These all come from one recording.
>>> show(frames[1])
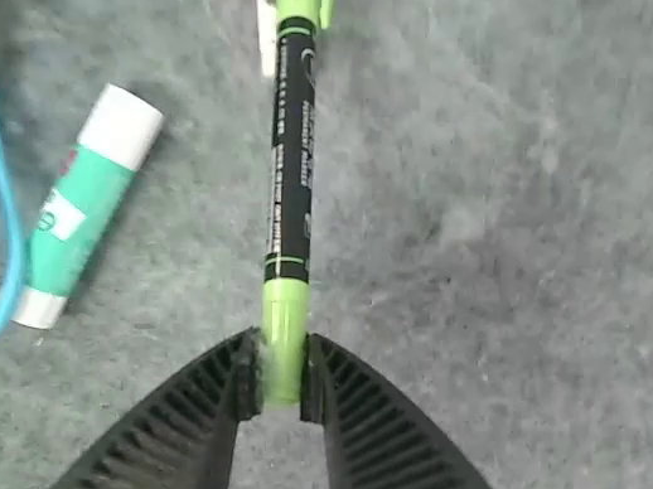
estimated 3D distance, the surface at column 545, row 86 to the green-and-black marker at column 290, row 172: 5 inches.
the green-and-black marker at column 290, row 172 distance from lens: 6 inches.
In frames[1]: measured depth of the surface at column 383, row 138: 8 inches.
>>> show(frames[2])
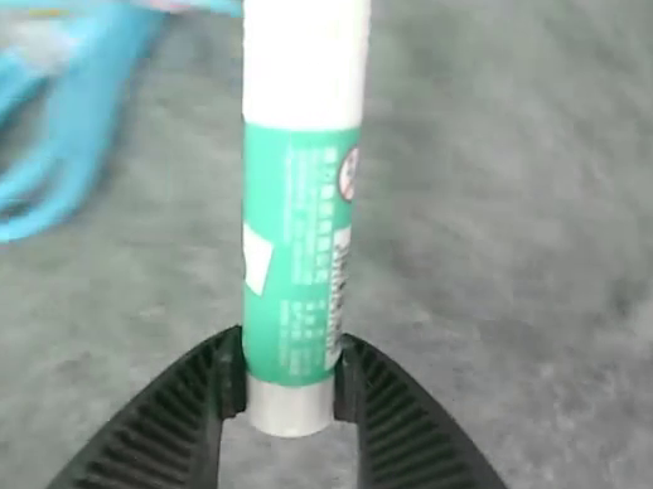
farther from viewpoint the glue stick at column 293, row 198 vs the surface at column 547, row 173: The surface at column 547, row 173.
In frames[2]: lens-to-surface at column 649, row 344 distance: 8 inches.
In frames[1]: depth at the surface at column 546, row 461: 9 inches.
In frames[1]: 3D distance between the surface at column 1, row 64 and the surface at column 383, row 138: 5 inches.
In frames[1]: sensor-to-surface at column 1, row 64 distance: 8 inches.
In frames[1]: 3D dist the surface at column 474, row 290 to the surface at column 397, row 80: 3 inches.
